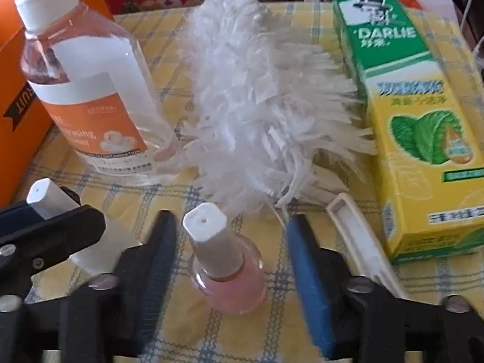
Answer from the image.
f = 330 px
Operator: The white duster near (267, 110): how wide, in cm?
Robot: About 9.4 cm, judging by the image.
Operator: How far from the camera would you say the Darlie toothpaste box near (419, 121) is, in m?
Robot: The camera is 0.155 m from the Darlie toothpaste box near (419, 121).
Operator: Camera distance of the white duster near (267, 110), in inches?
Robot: That's 6.1 in.
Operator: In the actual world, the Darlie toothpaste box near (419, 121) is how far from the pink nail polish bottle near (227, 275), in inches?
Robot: Close to 4.8 in.
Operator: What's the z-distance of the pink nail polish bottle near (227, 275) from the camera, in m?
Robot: Around 0.118 m.
